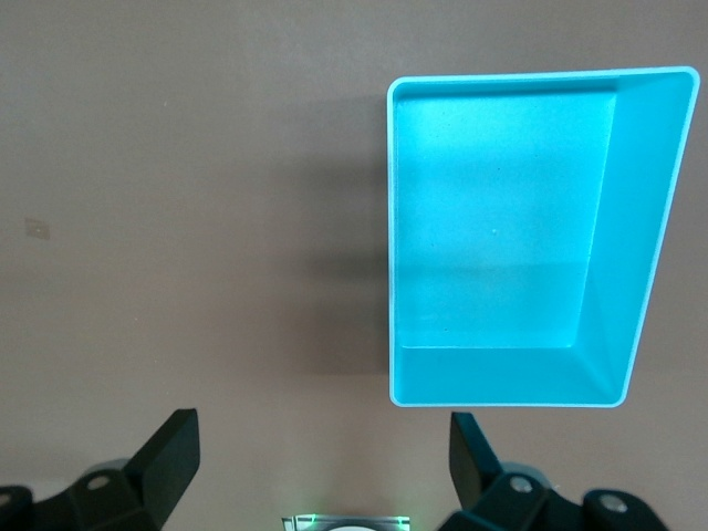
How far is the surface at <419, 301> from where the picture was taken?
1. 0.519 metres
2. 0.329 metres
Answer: 1
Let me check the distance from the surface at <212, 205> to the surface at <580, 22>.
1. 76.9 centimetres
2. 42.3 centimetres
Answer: 2
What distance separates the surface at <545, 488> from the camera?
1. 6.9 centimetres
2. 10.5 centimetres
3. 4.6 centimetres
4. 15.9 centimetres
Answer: 2
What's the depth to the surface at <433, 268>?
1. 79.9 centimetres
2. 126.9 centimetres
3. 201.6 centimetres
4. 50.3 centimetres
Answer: 4
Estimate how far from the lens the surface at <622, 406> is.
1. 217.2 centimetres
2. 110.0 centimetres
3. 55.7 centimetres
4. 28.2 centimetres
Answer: 3
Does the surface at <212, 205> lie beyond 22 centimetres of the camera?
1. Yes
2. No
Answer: 1
